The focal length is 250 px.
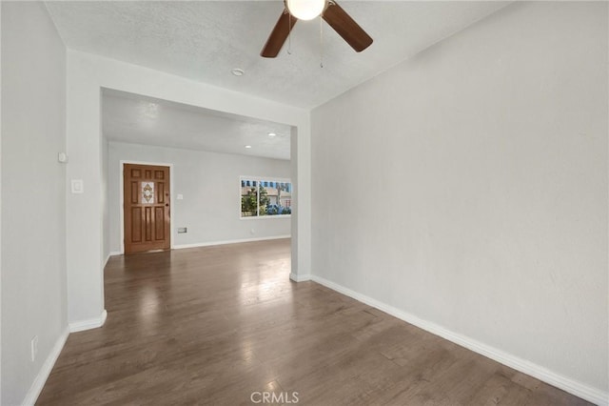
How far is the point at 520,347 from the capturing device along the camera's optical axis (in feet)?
5.73

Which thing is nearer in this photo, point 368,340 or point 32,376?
point 32,376

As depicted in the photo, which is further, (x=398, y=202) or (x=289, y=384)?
(x=398, y=202)

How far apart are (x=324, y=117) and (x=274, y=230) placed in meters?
5.01

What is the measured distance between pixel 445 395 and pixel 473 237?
3.67ft

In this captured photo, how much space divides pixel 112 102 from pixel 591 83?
4.65 metres

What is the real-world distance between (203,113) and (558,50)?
11.5 feet

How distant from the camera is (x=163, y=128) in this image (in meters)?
4.44

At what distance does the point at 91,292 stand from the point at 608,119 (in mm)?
4001

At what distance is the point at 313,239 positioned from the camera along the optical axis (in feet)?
12.3

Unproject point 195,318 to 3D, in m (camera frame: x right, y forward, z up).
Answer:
(-1.10, 2.52, -1.17)

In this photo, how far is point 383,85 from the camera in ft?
8.80

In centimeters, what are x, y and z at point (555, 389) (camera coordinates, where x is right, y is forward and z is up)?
(158, 157, -117)

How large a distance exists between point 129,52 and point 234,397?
9.52 feet

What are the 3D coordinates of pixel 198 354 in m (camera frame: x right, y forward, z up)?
(-0.82, 1.93, -1.17)

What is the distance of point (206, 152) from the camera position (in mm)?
6586

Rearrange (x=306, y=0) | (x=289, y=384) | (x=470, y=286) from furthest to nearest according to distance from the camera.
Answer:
(x=470, y=286), (x=289, y=384), (x=306, y=0)

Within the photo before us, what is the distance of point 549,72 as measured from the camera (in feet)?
5.30

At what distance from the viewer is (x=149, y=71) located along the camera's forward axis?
2541 millimetres

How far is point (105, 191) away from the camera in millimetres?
4805

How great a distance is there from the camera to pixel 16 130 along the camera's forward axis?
1317 millimetres

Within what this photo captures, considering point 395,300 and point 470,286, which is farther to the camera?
point 395,300

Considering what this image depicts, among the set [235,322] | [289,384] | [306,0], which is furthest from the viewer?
[235,322]
